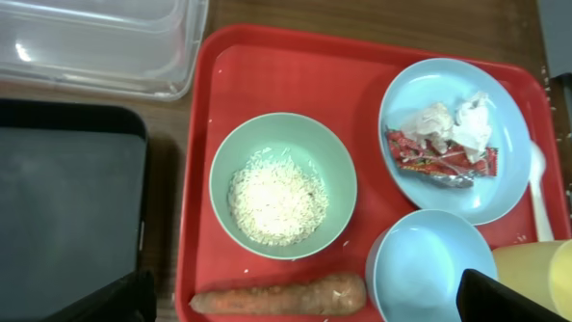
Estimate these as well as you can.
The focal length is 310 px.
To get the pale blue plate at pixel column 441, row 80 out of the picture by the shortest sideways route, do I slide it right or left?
right

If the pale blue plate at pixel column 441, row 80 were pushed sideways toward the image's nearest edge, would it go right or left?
right

